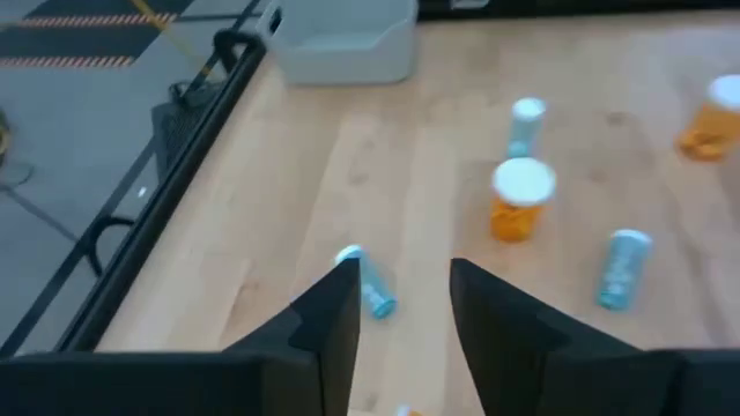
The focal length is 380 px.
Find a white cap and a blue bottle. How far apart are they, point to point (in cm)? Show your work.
White cap: pixel (523, 180), depth: about 28.9 cm
Blue bottle: pixel (378, 299), depth: about 29.9 cm
Gap across the image: about 14.6 cm
Depth gap = 29.9 - 28.9 = 1.0 cm
Total distance = sqrt(gap across the image^2 + depth gap^2) = sqrt(14.6^2 + 1.0^2) = 14.6 cm
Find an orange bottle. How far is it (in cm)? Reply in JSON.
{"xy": [710, 134], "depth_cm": 33.8}
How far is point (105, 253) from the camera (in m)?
1.24
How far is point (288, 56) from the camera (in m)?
0.47
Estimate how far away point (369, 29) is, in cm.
55.8
